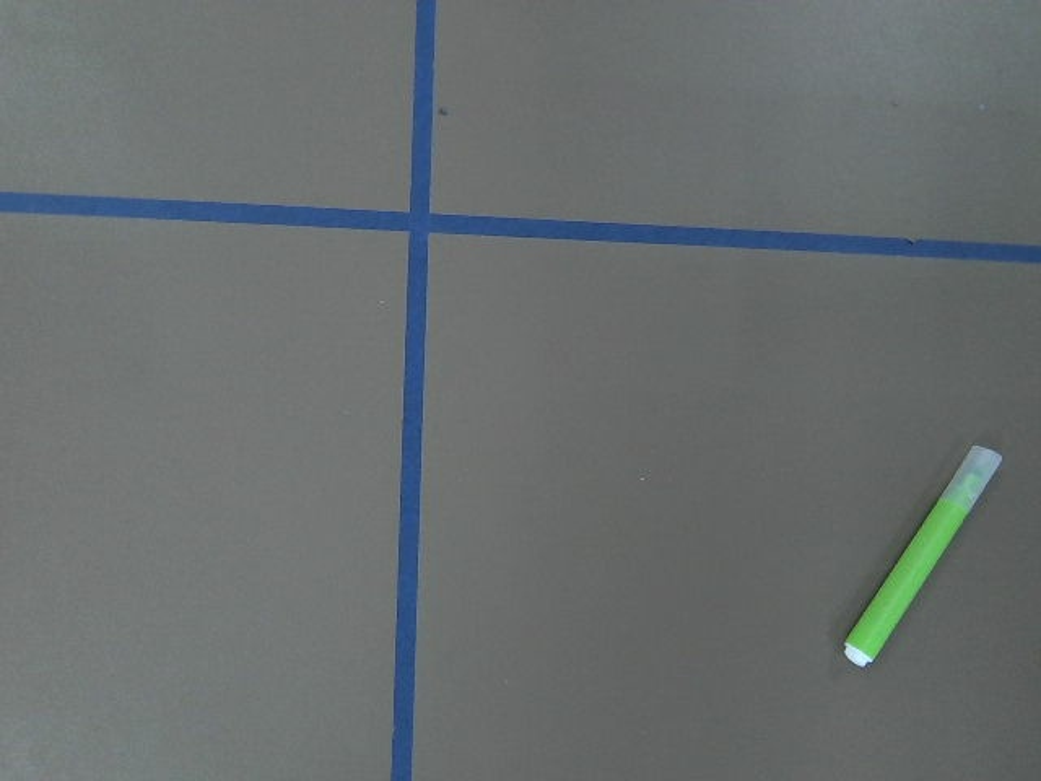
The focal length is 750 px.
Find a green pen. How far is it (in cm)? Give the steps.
Pixel: (940, 524)
Edge pixels: (852, 660), (990, 451)
Size in the image = √((990 − 852)² + (660 − 451)²) = 250 px
Actual size ≈ 13.4 cm
Distance = focal length × actual size / size in the image = 750 × 13.4 / 250 = 40.2 cm
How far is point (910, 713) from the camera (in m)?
0.40
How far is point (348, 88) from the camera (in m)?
0.39
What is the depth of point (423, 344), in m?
0.39
